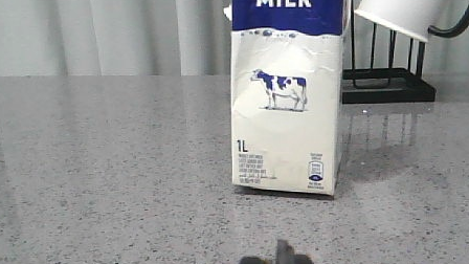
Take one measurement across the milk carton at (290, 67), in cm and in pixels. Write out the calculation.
Physical size ≈ 7.3 cm
Edge pixels: (231, 67), (341, 68)
Size in the image = √((341 − 231)² + (68 − 67)²) = 110 px
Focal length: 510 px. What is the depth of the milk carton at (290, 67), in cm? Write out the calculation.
Distance = focal length × physical size / size in the image = 510 × 7.3 / 110 = 33.8 cm
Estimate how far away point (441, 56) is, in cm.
76.5
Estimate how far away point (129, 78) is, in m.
0.757
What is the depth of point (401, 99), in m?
0.601
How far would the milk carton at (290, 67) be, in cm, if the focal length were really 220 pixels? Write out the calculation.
Distance = focal length × physical size / size in the image = 220 × 7.3 / 110 = 14.6 cm
